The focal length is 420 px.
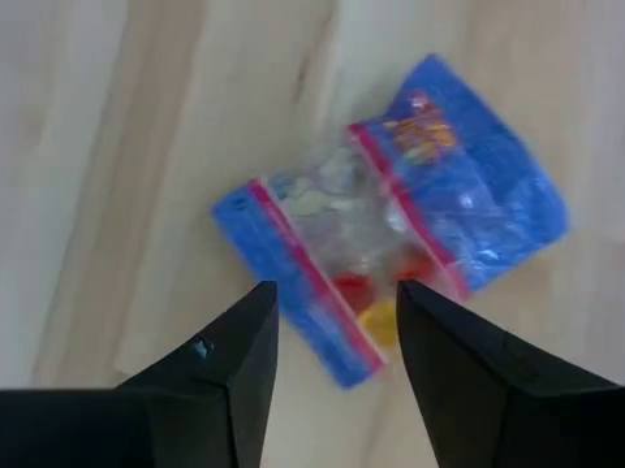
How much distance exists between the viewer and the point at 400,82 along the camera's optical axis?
0.14 meters

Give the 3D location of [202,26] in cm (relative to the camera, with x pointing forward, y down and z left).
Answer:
(14.2, -7.1, 3.7)

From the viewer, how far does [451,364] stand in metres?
0.08

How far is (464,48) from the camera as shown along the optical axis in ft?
0.47

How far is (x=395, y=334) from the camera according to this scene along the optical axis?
0.14 meters

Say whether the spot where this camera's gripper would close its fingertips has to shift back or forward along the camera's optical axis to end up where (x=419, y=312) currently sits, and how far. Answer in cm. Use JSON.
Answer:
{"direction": "back", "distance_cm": 1.9}

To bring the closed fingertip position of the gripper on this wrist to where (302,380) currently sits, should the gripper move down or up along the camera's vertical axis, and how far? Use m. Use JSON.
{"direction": "down", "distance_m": 0.030}

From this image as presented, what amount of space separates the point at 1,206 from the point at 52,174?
20mm

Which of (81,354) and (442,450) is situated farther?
(81,354)

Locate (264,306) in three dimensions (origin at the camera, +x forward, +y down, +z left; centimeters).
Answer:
(8.7, 1.5, 1.0)

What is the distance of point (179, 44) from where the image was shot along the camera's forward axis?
0.466 feet

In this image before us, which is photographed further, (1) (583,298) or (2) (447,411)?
(1) (583,298)

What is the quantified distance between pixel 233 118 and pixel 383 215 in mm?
59

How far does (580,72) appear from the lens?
14.5 cm

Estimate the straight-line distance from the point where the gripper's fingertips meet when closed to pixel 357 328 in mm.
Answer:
28

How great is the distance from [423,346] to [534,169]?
7.7 cm

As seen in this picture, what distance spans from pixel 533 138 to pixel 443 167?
0.04 m

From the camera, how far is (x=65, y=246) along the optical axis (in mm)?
139

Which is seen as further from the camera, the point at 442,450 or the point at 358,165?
the point at 358,165

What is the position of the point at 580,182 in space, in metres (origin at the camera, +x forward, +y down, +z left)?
(0.144, -0.018, -0.091)

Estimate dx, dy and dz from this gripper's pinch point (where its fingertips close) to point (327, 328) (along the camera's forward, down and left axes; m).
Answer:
(0.025, 0.012, 0.005)

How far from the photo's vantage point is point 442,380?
8.1 cm

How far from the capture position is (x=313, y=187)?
0.13m

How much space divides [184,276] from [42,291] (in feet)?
0.15

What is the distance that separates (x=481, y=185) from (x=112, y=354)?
130 millimetres
